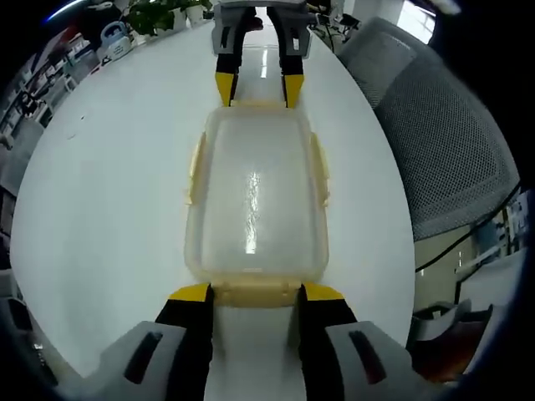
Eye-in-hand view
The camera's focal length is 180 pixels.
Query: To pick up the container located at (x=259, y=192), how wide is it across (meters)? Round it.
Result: 0.12 meters
